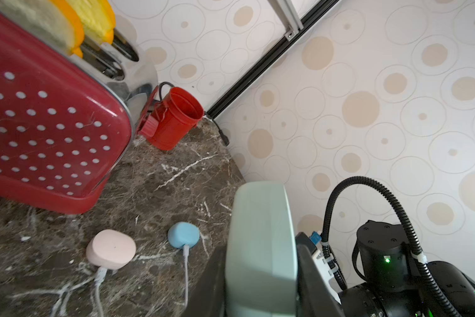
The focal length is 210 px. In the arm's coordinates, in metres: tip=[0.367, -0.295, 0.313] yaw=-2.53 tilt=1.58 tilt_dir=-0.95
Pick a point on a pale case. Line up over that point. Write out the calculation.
Pale case: at (260, 252)
Going straight down, the gripper lands: below the image
Gap right in the image ≈ -0.011 m
Gap up in the image ≈ -0.011 m, ignoring height (the point only appears above the landing spot because of the viewpoint)
Image right, in the arm's axes = (cos(yaw), sin(yaw)) = (cos(-2.53), sin(-2.53)) = (-0.819, -0.574)
Image up, in the arm's axes = (-sin(yaw), cos(yaw)) = (0.574, -0.819)
Move = gap right × image right + gap up × image up = -0.011 × (-0.819, -0.574) + (-0.011) × (0.574, -0.819) = (0.003, 0.015) m
New position = tip + move = (0.367, -0.295) + (0.003, 0.015) = (0.370, -0.280) m
Length of the move = √(0.003² + 0.015²) = 0.015 m
Lined up to begin with (within 0.02 m)? 0.015 < 0.02, so yes
